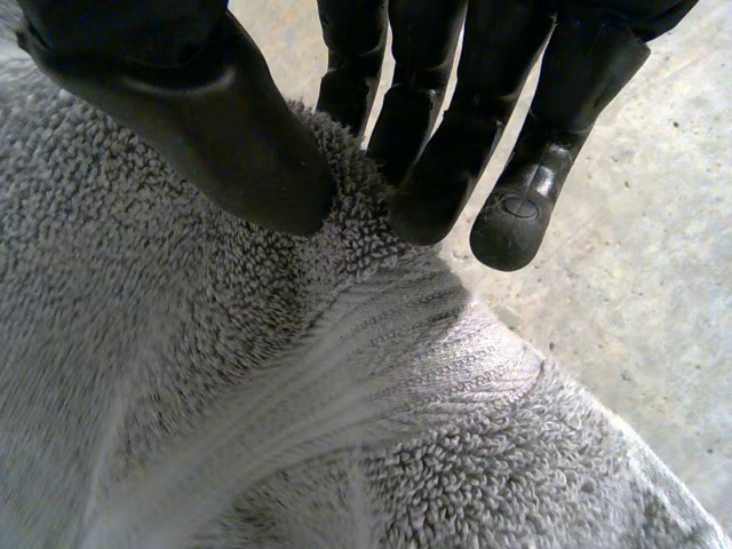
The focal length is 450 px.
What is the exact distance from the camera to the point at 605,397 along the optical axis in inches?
25.31

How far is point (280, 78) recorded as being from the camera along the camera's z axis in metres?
0.803

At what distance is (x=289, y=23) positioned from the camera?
81.7 centimetres

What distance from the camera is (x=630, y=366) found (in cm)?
64.8

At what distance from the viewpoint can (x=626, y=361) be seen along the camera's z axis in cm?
64.9
